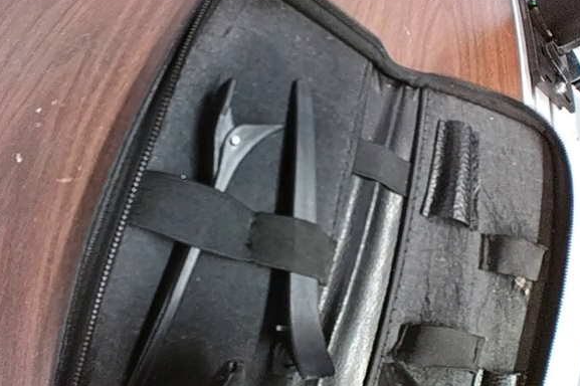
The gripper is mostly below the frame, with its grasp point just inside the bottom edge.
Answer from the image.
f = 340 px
[request] In the wrist-mounted camera's picture, how far above or below the tool's aim does the black elastic strap at (x=377, y=164) appear?
[reply] up: 1.6 inches
[request] Lateral shift needed to align the end effector with the black elastic strap at (x=377, y=164)?
[reply] right: 1.1 inches
[request] Give the along-axis distance from the fingertip plane to the black elastic strap at (x=377, y=164).
[reply] 3.2 inches
